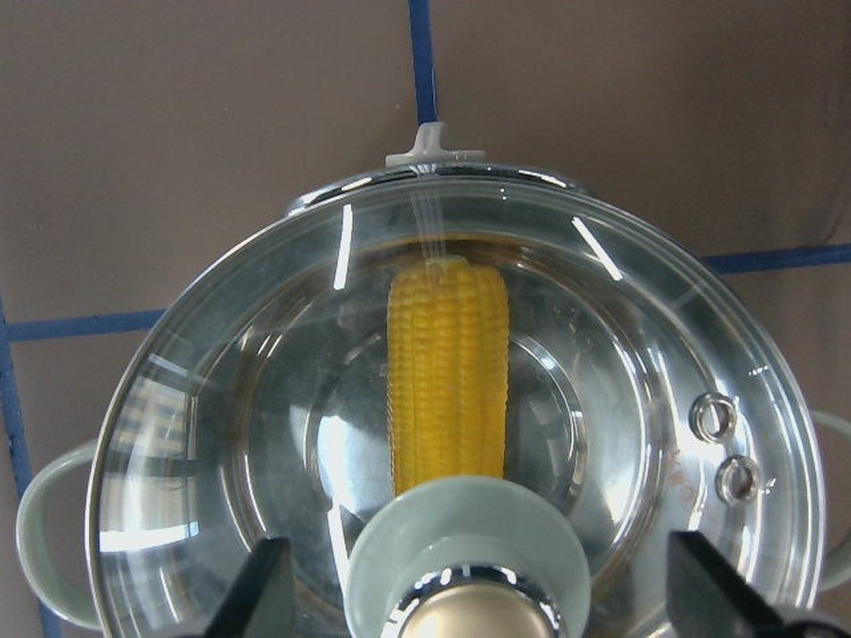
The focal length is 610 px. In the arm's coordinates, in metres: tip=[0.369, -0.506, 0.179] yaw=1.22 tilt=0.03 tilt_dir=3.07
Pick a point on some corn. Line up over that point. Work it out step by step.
Corn: pixel (447, 306)
Spot straight below the gripper: (475, 545)
Gap right in the image ≈ -0.005 m
Gap up in the image ≈ 0.059 m
Image right, in the arm's axes = (cos(yaw), sin(yaw)) = (cos(1.22), sin(1.22)) = (0.344, 0.939)
Image up, in the arm's axes = (-sin(yaw), cos(yaw)) = (-0.939, 0.344)
Move = gap right × image right + gap up × image up = -0.005 × (0.344, 0.939) + 0.059 × (-0.939, 0.344) = (-0.057, 0.016) m
New position = tip + move = (0.369, -0.506) + (-0.057, 0.016) = (0.312, -0.490) m
Distance to move = √((-0.057)² + 0.016²) = 0.059 m
Already lined up (within 0.02 m)? 0.059 ≥ 0.02, so no
